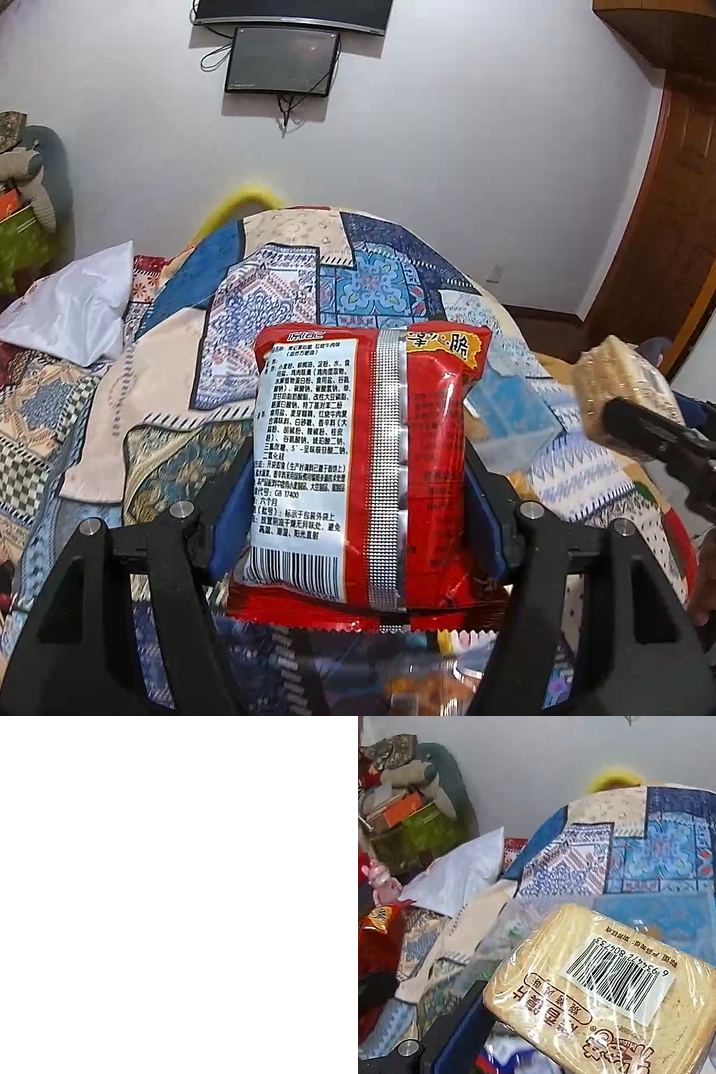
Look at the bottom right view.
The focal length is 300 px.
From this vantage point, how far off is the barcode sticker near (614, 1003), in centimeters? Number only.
8.7
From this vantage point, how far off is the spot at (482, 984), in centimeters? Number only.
10.9
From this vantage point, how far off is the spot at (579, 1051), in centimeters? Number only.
8.1
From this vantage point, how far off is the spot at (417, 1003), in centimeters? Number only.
45.0
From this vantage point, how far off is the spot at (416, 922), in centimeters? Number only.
92.2
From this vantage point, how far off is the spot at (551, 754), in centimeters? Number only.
142.9
